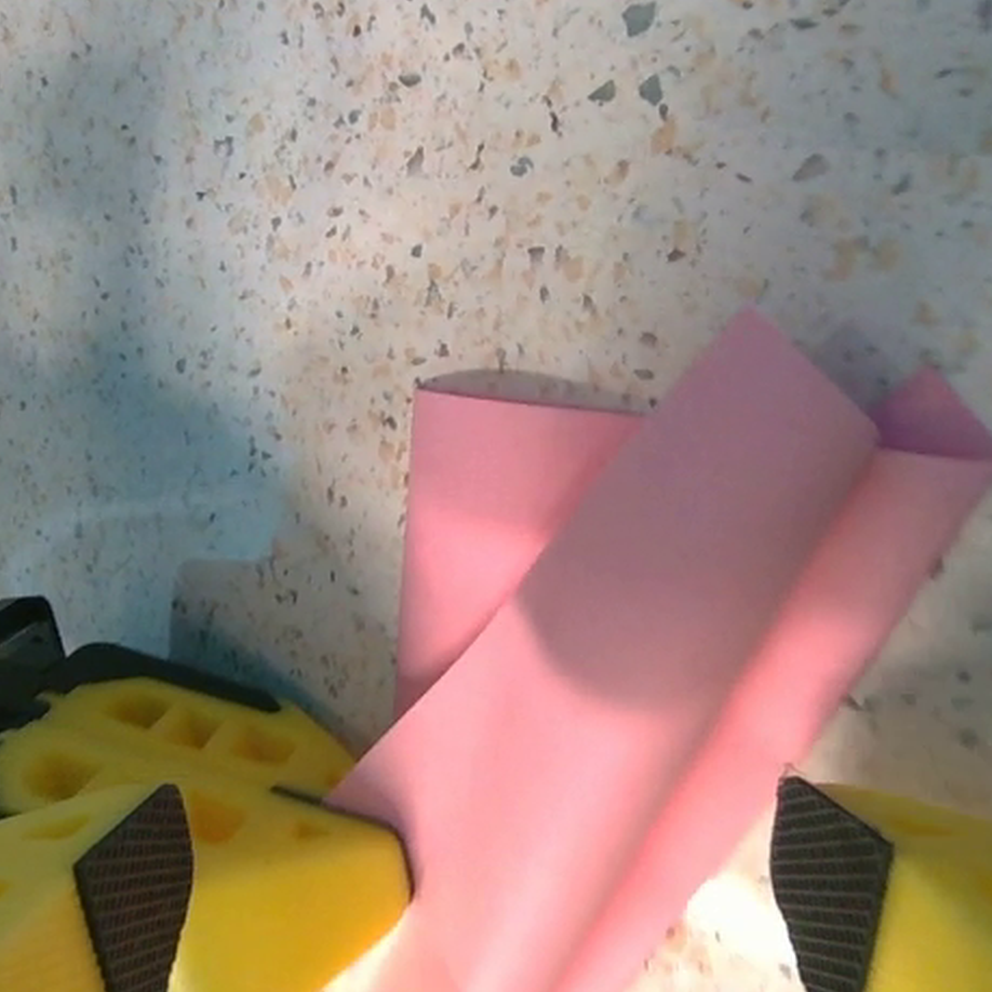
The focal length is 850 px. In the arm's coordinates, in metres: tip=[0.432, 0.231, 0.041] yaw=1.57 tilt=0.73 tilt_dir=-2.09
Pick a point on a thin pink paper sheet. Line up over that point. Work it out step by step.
Thin pink paper sheet: pixel (651, 599)
Where the gripper would land: (566, 773)
Gap right in the picture ≈ 0.012 m
Gap up in the picture ≈ 0.024 m
Picture right, in the arm's axes = (cos(yaw), sin(yaw)) = (cos(1.57), sin(1.57)) = (0.001, 1.000)
Picture up, in the arm's axes = (-sin(yaw), cos(yaw)) = (-1.000, 0.001)
Move = gap right × picture right + gap up × picture up = 0.012 × (0.001, 1.000) + 0.024 × (-1.000, 0.001) = (-0.024, 0.012) m
Target = tip + move = (0.432, 0.231) + (-0.024, 0.012) = (0.408, 0.243) m
Distance to move = √((-0.024)² + 0.012²) = 0.027 m
Lined up before the move (within 0.02 m)? 0.027 ≥ 0.02, so no
